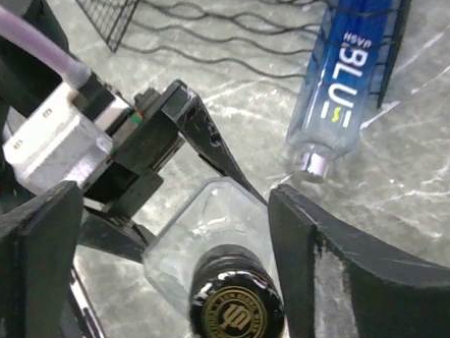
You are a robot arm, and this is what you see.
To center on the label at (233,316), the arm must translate right.
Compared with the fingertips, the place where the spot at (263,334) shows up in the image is lower.
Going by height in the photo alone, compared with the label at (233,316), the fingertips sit higher.
